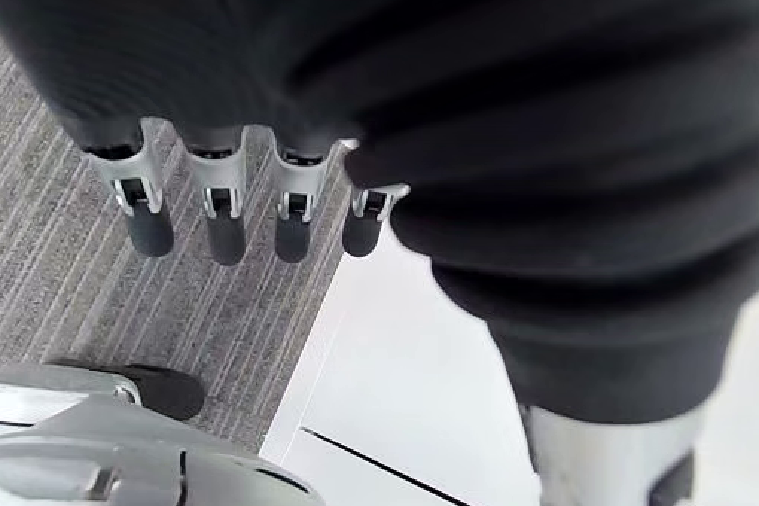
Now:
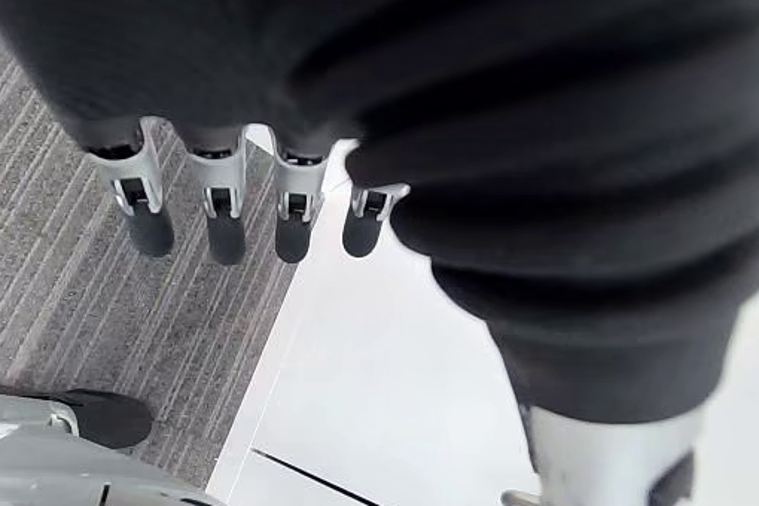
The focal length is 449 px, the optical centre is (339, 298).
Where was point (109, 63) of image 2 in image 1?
on the gripper
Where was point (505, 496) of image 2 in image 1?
hidden
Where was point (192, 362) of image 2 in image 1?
[242, 340]
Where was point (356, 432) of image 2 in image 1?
[410, 415]
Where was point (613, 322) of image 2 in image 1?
on the gripper
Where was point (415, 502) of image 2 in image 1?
[476, 488]
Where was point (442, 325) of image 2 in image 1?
hidden
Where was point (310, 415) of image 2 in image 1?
[360, 396]
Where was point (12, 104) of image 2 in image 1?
hidden
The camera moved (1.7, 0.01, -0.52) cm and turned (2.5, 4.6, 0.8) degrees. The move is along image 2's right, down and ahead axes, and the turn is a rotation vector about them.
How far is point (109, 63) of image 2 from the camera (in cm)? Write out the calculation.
Match in image 1: it moves with the camera, so can't triangulate
Estimated depth ≈ 7.2 cm
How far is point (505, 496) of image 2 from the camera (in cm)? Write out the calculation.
Match in image 1: hidden, so can't triangulate
Estimated depth ≈ 23.9 cm
